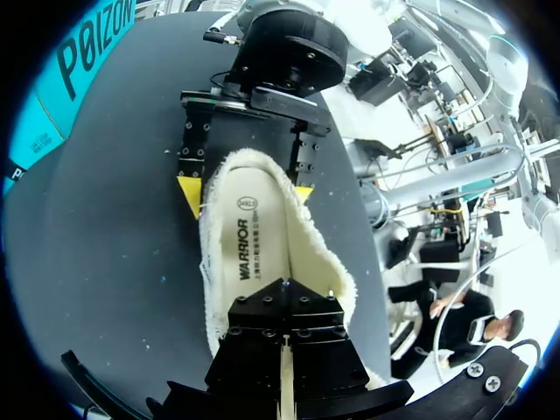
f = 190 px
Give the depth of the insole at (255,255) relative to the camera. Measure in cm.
14.7
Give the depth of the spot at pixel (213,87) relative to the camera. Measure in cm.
18.7
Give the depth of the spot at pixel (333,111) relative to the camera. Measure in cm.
150.3
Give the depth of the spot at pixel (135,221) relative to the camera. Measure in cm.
13.0
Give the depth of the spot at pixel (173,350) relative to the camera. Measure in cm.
11.9
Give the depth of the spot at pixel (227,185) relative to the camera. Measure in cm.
14.9
